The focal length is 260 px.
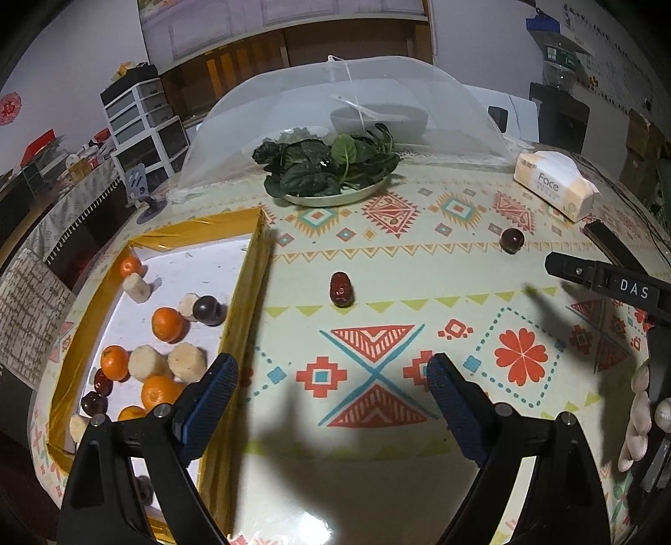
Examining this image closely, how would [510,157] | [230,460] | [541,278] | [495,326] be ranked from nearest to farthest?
[230,460], [495,326], [541,278], [510,157]

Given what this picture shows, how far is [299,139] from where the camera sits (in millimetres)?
493

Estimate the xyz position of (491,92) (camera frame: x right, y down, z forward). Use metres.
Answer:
(0.581, -0.708, 0.611)

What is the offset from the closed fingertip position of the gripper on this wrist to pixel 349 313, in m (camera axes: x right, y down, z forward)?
(0.014, -0.010, 0.086)

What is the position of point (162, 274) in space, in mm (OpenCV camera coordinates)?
(-222, -13, 283)

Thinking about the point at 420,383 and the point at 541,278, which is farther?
the point at 541,278

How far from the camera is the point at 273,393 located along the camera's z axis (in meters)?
0.177

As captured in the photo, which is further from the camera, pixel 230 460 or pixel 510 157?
pixel 510 157

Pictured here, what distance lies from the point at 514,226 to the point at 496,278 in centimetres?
11.1

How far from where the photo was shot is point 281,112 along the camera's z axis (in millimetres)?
440

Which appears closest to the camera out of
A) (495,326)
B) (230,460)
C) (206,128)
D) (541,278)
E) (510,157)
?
(230,460)

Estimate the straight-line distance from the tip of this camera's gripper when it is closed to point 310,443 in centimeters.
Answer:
7.6

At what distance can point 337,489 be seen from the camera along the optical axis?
12.6 cm

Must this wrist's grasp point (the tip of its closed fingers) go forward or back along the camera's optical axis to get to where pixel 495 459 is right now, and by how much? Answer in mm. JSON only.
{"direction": "back", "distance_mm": 84}

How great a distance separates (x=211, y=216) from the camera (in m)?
0.279

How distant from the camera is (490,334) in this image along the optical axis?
0.182 m

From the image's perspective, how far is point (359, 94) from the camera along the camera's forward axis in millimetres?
404

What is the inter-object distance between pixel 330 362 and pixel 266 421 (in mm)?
66

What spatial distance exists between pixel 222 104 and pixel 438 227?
470mm

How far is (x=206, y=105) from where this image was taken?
117.7 cm

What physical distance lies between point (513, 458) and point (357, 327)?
0.165 m

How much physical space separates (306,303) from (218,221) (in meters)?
0.157

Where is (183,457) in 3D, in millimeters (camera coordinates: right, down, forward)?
(-45, 52, 54)

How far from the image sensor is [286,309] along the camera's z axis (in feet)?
0.747

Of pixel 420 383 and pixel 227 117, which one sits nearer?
pixel 420 383

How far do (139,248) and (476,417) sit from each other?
1.358 feet

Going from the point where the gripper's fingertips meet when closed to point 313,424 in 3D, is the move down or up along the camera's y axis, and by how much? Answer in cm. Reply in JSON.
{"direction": "down", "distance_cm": 6.1}
